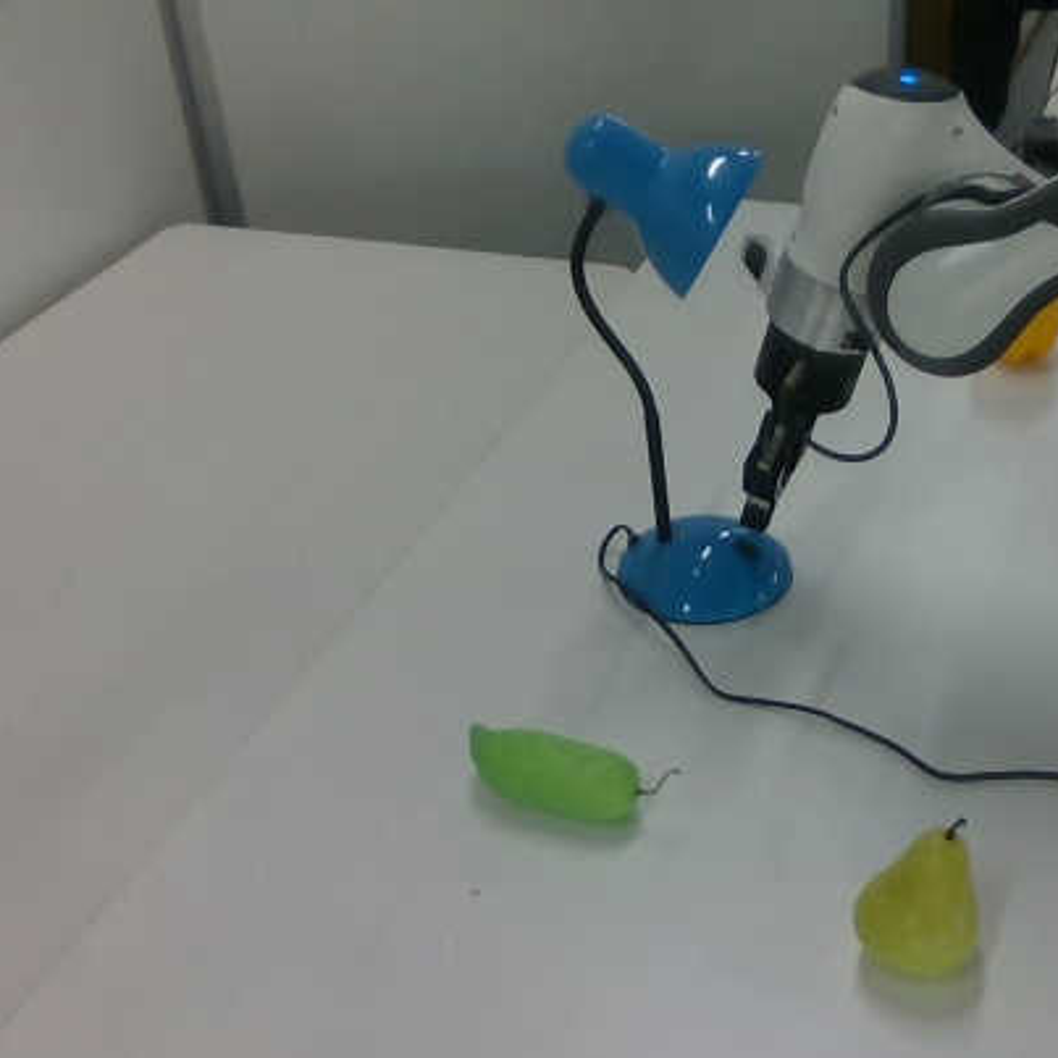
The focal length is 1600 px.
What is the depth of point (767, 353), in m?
1.126
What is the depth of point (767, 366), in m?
1.128
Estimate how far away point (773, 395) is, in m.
1.131
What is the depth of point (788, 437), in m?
1.139
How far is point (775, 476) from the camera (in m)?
1.138
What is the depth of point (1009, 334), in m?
0.957
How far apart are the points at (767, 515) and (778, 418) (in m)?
0.106
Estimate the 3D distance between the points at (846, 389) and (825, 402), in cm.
1.8
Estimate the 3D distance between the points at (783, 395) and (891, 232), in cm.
14.4
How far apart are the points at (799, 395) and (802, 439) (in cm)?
4.8
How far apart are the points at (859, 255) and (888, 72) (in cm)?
11.5
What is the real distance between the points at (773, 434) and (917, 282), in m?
0.221
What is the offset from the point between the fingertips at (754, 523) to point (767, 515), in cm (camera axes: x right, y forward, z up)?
0.9, -1.7, 0.5
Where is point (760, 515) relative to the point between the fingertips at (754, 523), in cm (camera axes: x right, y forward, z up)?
0.3, -2.3, 0.4
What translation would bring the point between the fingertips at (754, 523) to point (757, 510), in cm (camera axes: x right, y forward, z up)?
0.1, -2.5, 0.8
